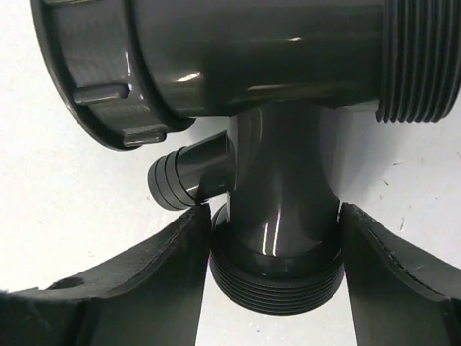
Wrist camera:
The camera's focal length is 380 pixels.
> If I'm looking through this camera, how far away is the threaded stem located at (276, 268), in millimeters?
129 mm
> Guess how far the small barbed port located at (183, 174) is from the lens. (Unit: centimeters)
13.5 cm
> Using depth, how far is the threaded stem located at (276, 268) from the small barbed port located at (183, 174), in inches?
1.8 in
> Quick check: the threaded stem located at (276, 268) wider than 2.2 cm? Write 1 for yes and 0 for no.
1
